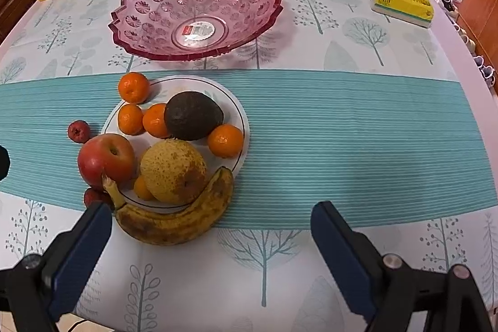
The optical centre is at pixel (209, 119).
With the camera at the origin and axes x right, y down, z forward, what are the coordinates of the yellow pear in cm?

(-3.5, 4.1, 25.4)

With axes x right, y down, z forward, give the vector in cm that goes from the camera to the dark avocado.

(-1.9, -1.2, 29.3)

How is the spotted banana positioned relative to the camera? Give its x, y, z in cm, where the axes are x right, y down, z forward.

(-3.6, 9.4, 26.3)

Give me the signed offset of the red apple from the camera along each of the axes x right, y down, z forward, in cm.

(-11.4, 3.4, 28.2)

